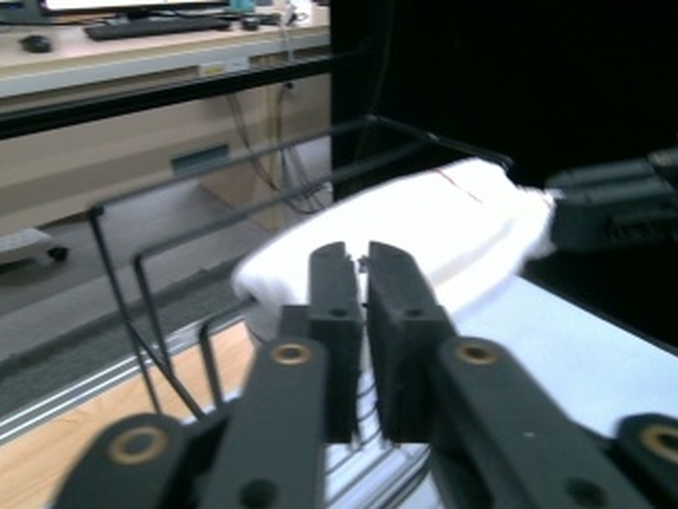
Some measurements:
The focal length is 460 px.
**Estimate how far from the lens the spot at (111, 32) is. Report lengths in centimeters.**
approx. 129.3 cm

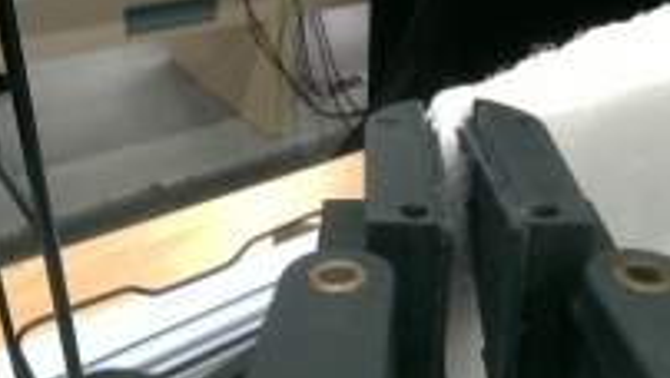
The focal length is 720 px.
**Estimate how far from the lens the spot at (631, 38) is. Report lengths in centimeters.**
approx. 13.2 cm

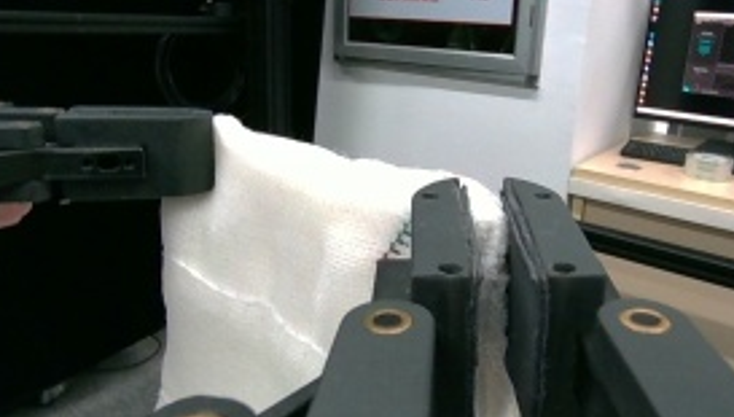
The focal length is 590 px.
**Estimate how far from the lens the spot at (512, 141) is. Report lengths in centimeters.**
approx. 139.9 cm

